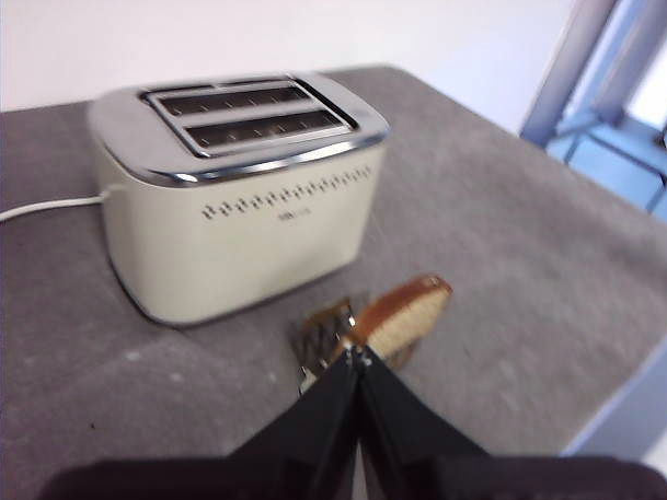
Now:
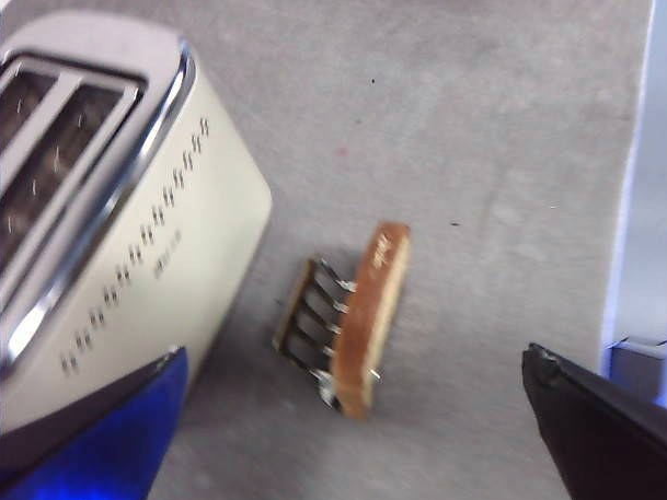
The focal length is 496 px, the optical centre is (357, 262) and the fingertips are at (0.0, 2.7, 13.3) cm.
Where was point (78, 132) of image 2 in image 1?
[299, 126]
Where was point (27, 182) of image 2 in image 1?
[253, 127]
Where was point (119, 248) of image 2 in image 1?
[277, 184]
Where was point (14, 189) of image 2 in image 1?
[242, 124]
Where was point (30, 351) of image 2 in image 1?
[199, 182]
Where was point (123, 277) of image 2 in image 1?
[267, 200]
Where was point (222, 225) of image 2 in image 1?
[326, 235]
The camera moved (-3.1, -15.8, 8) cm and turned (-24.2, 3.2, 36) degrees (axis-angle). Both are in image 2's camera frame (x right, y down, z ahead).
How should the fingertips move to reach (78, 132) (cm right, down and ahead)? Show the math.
Match in image 1: (299, 126)
Lens distortion: small
Without the rotation = (299, 126) rotated by (24.2, -3.2, -36) degrees = (98, -42)
Shift in y = -42 - 132 = -174 px
Pixels from centre = -42 - 262 = -304 px
Depth = (focal length × move down - pixels from centre × move ahead) / shift = (496 × (-15.8) - (-304) × 8) / (-174) = (-7836.8 - (-2432)) / (-174) = -5404.8 / (-174) = 31.1 cm
Right of the camera = (x - centre x) × depth / focal length = (78 - 357) × 31.1 / 496 = -17.5 cm
Down from the camera = (y - centre y) × depth / focal length = (132 - 262) × 31.1 / 496 = -8.2 cm
From the fingertips = (right, down, depth) - fingertips = (-17.5, -8.2, 31.1) - (0.0, 2.7, 13.3) = (-17.5, -10.9, 17.8) cm
Between the fingers? no
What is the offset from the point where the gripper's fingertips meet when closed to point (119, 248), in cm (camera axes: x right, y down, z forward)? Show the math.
Match in image 1: (277, 184)
Lens distortion: small
Without the rotation = (277, 184) rotated by (24.2, -3.2, -36) degrees = (130, 40)
Shift in y = 40 - 248 = -208 px
Pixels from centre = 40 - 262 = -222 px
Depth = (focal length × move down - pixels from centre × move ahead) / shift = (496 × (-15.8) - (-222) × 8) / (-208) = (-7836.8 - (-1776)) / (-208) = -6060.8 / (-208) = 29.1 cm
Right of the camera ≈ -13.8 cm
Down from the camera ≈ -0.8 cm
From the fingertips = (right, down, depth) - fingertips = (-13.8, -0.8, 29.1) - (0.0, 2.7, 13.3) = (-13.8, -3.5, 15.8) cm
Between the fingers? no
